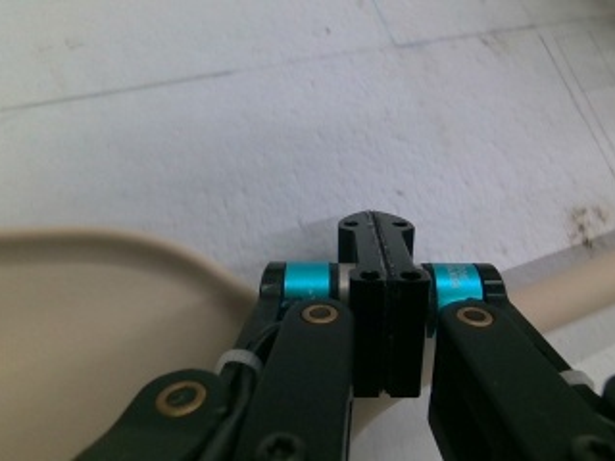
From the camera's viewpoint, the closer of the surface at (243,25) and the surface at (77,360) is the surface at (77,360).
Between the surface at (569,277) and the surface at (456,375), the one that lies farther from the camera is the surface at (569,277).
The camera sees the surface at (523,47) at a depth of 15.1 centimeters.
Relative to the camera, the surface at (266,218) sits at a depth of 11.2 centimeters.
